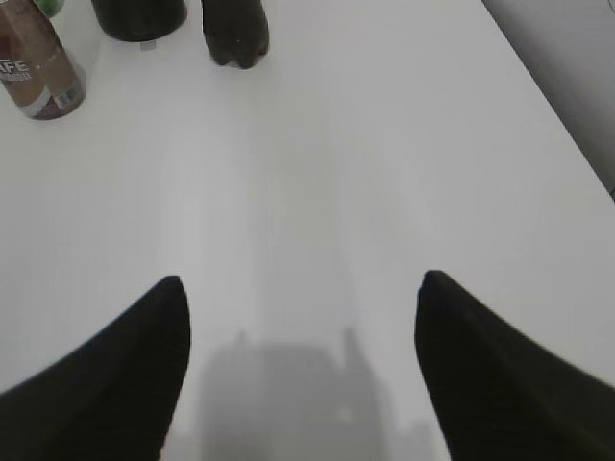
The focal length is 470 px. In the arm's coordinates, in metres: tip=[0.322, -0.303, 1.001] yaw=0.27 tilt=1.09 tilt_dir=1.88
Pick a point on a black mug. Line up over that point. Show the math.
Black mug: at (129, 19)
Spot straight below the gripper: (328, 447)
Offset right in the picture ≈ -0.163 m
Offset up in the picture ≈ 0.353 m
Picture right, in the arm's axes = (cos(yaw), sin(yaw)) = (cos(0.27), sin(0.27)) = (0.964, 0.267)
Picture up, in the arm's axes = (-sin(yaw), cos(yaw)) = (-0.267, 0.964)
Move = offset right × picture right + offset up × picture up = -0.163 × (0.964, 0.267) + 0.353 × (-0.267, 0.964) = (-0.251, 0.297) m
New position = tip + move = (0.322, -0.303) + (-0.251, 0.297) = (0.071, -0.006) m
Length of the move = √((-0.251)² + 0.297²) = 0.389 m
Lined up before the move (within 0.02 m)? 0.389 ≥ 0.02, so no
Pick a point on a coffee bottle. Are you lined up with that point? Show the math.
Coffee bottle: at (39, 77)
Spot straight below the gripper: (328, 447)
Offset right in the picture ≈ -0.199 m
Offset up in the picture ≈ 0.245 m
Picture right, in the arm's axes = (cos(yaw), sin(yaw)) = (cos(0.27), sin(0.27)) = (0.964, 0.267)
Picture up, in the arm's axes = (-sin(yaw), cos(yaw)) = (-0.267, 0.964)
Move = offset right × picture right + offset up × picture up = -0.199 × (0.964, 0.267) + 0.245 × (-0.267, 0.964) = (-0.257, 0.183) m
New position = tip + move = (0.322, -0.303) + (-0.257, 0.183) = (0.065, -0.120) m
Length of the move = √((-0.257)² + 0.183²) = 0.315 m
Lined up (within 0.02 m)? 0.315 ≥ 0.02, so no
